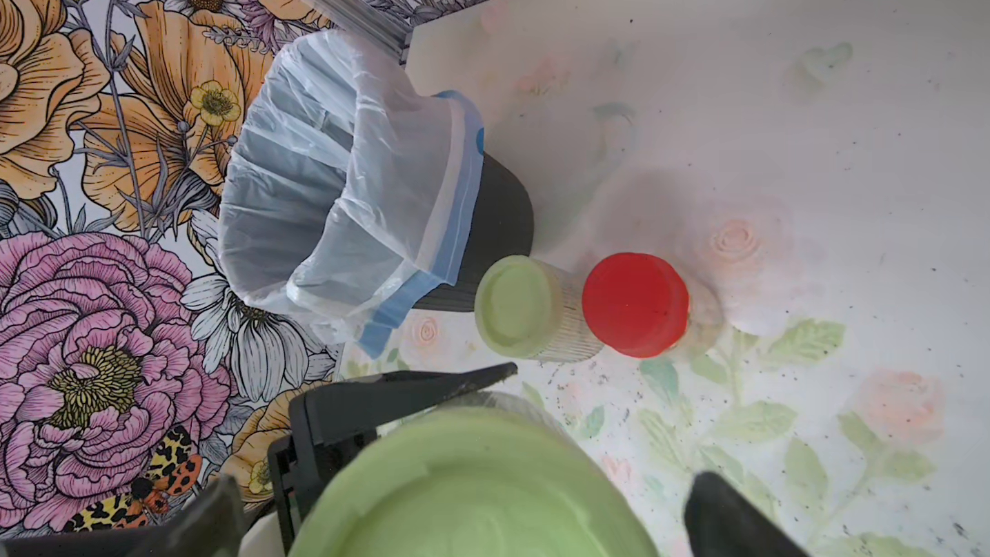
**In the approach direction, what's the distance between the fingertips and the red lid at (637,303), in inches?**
Something like 8.1 in.

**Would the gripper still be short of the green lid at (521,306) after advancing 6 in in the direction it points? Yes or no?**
Yes.

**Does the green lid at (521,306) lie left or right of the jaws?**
That's right.

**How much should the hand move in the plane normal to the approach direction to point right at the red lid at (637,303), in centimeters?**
The sideways and vertical offset from the gripper's axis to the red lid at (637,303) is 11.9 cm to the right and 10.0 cm down.

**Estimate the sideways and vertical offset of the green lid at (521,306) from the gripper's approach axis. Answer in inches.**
The gripper should go 1.8 in to the right and 5.4 in down.

